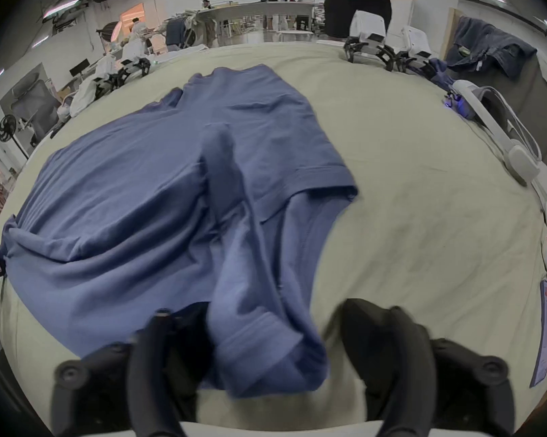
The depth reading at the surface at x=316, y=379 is 82 mm.
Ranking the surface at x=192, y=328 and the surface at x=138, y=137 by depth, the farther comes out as the surface at x=138, y=137.
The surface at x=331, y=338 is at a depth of 93 mm.
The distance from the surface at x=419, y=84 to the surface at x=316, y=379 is 642 mm.
